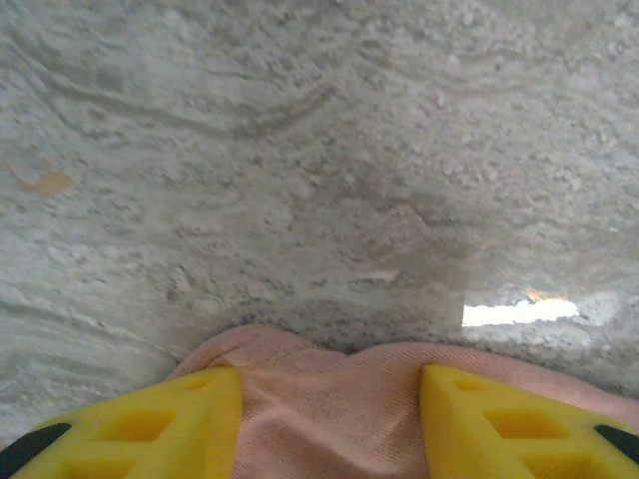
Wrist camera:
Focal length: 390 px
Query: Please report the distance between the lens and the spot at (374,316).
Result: roughly 3 inches
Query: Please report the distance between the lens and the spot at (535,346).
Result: roughly 4 inches
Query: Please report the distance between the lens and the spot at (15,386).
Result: roughly 4 inches
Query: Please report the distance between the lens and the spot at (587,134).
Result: roughly 3 inches
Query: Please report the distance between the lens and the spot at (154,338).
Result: roughly 3 inches
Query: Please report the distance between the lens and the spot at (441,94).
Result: roughly 3 inches
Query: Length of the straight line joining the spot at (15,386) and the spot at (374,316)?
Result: roughly 3 inches
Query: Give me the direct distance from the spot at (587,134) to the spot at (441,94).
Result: roughly 1 inch
